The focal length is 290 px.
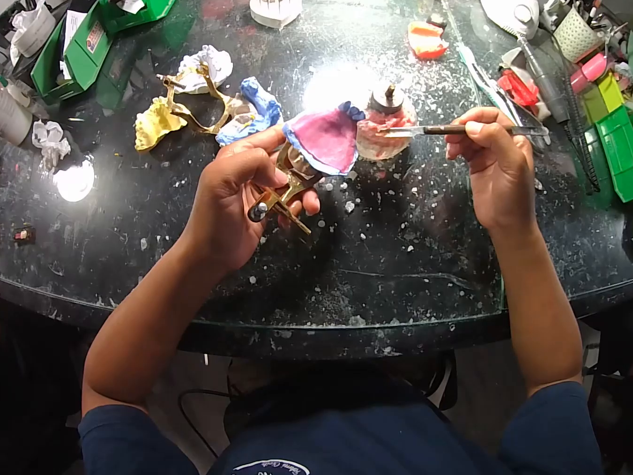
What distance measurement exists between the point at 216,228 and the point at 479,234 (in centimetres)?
26.7

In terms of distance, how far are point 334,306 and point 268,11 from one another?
36.7 centimetres

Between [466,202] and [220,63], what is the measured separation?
1.043ft

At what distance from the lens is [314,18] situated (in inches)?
12.41

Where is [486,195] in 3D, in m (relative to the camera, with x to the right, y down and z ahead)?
(0.160, -0.038, 0.235)

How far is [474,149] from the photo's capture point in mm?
248

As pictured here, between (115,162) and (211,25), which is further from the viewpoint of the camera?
(211,25)

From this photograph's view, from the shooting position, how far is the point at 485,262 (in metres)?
0.281

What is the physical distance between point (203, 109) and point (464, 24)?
42.7 centimetres

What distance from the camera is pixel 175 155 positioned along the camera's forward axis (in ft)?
0.936

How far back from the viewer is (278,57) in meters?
0.305

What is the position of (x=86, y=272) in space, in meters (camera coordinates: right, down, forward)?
(-0.277, 0.045, 0.262)

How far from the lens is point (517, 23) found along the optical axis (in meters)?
0.308

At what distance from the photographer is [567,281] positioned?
0.278 meters

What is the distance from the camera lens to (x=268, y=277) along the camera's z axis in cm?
27.3

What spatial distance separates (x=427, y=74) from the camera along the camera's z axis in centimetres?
30.8

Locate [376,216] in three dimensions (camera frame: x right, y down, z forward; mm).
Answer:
(60, -21, 283)

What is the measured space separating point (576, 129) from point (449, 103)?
0.282 metres

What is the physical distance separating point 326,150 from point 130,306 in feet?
0.691
